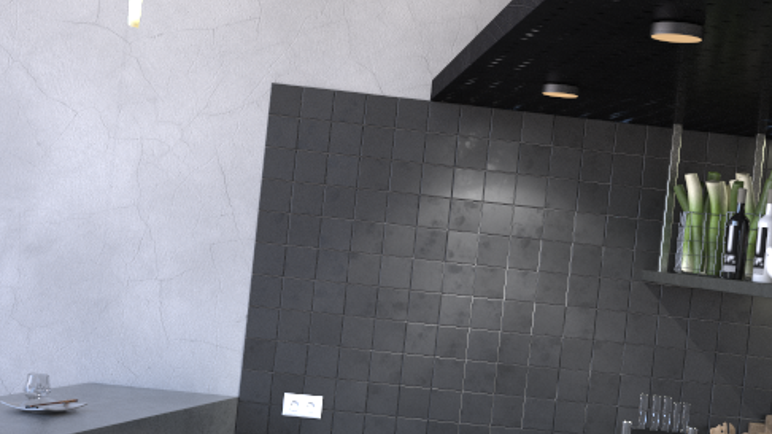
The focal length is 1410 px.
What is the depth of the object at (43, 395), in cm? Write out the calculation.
Endpoints: (2, 402), (84, 402)
Physical size ~ 26.6 cm
Size in pixels = 84 - 2 = 82 px
Depth = focal length * physical size / size in pixels = 1410 * 26.6 / 82 = 457.4 cm
